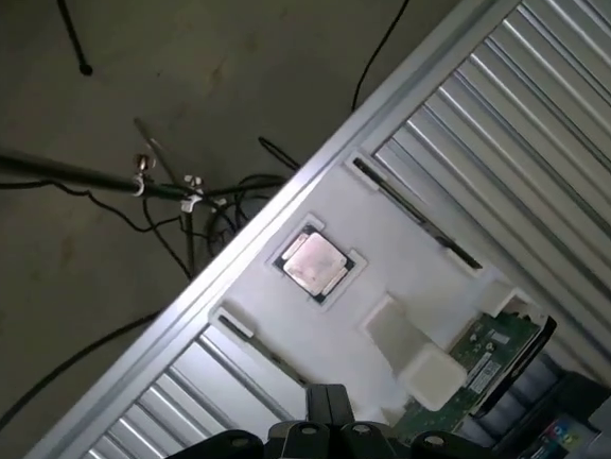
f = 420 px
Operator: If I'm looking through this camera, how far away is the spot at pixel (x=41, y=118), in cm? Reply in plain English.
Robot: The depth of the spot at pixel (x=41, y=118) is 121.3 cm.
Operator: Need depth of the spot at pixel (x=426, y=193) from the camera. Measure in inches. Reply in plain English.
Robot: Measured from the camera, the spot at pixel (x=426, y=193) is 14.6 in away.
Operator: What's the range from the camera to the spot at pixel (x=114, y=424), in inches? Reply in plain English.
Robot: The z-distance from the camera to the spot at pixel (x=114, y=424) is 14.3 in.
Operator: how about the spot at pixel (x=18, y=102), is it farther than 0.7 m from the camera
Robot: yes
